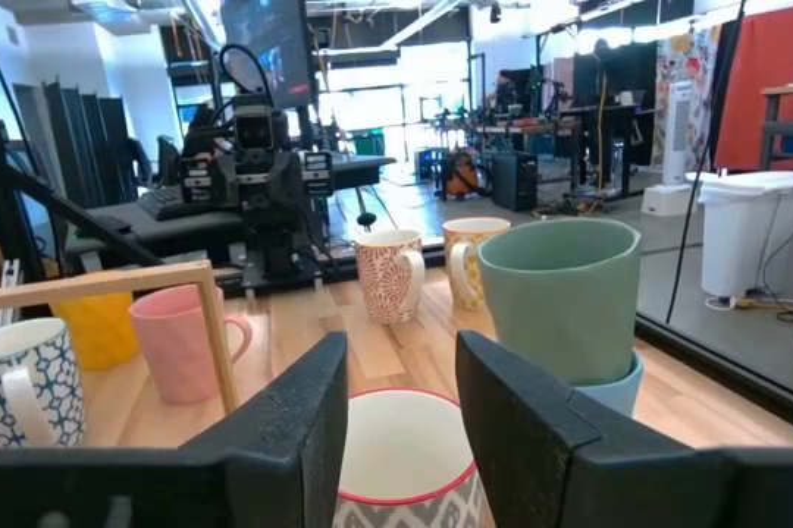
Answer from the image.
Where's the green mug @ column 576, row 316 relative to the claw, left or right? right
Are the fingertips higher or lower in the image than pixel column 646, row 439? higher
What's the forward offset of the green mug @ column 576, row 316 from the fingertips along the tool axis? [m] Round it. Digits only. 0.13
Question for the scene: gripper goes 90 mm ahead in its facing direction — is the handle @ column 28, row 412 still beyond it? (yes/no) yes
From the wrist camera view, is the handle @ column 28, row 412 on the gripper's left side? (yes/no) yes
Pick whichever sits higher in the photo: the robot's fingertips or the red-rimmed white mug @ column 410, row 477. the robot's fingertips
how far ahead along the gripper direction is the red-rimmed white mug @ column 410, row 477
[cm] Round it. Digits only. 6
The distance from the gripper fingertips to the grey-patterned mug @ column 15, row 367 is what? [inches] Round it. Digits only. 15
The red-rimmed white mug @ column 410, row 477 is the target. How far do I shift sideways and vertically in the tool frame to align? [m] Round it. 0.01 right, 0.10 down
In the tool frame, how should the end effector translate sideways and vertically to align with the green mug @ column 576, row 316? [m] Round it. 0.10 right, 0.06 down
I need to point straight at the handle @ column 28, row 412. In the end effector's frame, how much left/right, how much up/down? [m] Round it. 0.27 left, 0.18 down
